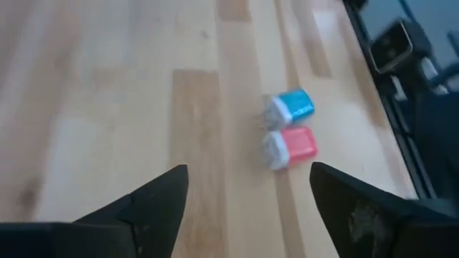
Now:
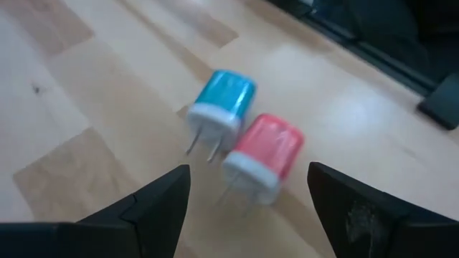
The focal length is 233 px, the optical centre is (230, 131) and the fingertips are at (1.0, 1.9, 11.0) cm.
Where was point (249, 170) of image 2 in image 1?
[279, 145]
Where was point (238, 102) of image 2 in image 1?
[298, 111]
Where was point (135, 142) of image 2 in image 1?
[233, 95]
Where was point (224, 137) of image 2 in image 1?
[278, 123]
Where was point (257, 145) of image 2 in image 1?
[291, 138]
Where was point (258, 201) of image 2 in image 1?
[270, 165]
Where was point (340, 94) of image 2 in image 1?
[363, 155]
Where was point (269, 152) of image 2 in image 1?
[294, 146]
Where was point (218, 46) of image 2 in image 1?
[314, 74]
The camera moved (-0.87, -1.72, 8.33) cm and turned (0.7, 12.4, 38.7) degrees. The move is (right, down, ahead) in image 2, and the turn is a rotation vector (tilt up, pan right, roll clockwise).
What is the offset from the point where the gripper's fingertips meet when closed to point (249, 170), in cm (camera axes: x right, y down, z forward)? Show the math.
In image 1: (279, 145)
Lens distortion: small
Without the rotation = (279, 145) rotated by (-0.7, -12.4, -38.7) degrees = (230, 131)
Disparity in y = 131 - 170 = -39 px
Pixels from centre = 131 - 131 = 0 px
Depth = (focal length * move down - pixels from centre * move ahead) / disparity = (233 * (-1.72) - 0 * 8.33) / (-39) = (-400.76 - 0) / (-39) = -400.76 / (-39) = 10.3 cm
Right of the camera = (x - centre x) * depth / focal length = (249 - 230) * 10.3 / 233 = 0.8 cm
Down from the camera = (y - centre y) * depth / focal length = (170 - 131) * 10.3 / 233 = 1.7 cm
Offset = (right, down, depth) - fingertips = (0.8, 1.7, 10.3) - (1.0, 1.9, 11.0) = (-0.2, -0.2, -0.7) cm
Is that point where the fingertips would close? yes
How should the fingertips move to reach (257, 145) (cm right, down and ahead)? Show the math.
In image 1: (291, 138)
Lens distortion: small
Without the rotation = (291, 138) rotated by (-0.7, -12.4, -38.7) degrees = (235, 118)
Disparity in y = 118 - 145 = -27 px
Pixels from centre = 118 - 131 = -13 px
Depth = (focal length * move down - pixels from centre * move ahead) / disparity = (233 * (-1.72) - (-13) * 8.33) / (-27) = (-400.76 - (-108.29)) / (-27) = -292.47 / (-27) = 10.8 cm
Right of the camera = (x - centre x) * depth / focal length = (257 - 230) * 10.8 / 233 = 1.3 cm
Down from the camera = (y - centre y) * depth / focal length = (145 - 131) * 10.8 / 233 = 0.6 cm
Offset = (right, down, depth) - fingertips = (1.3, 0.6, 10.8) - (1.0, 1.9, 11.0) = (0.3, -1.3, -0.2) cm
Is that point where the fingertips would close? maybe
